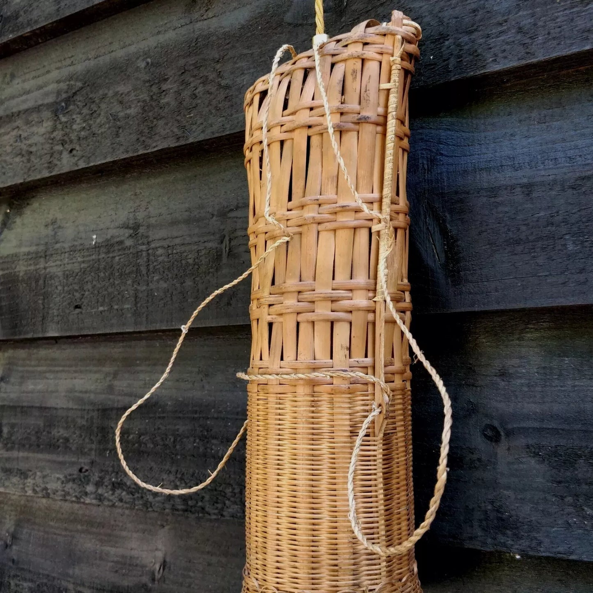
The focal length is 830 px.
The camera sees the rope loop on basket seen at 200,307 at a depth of 598 millimetres.
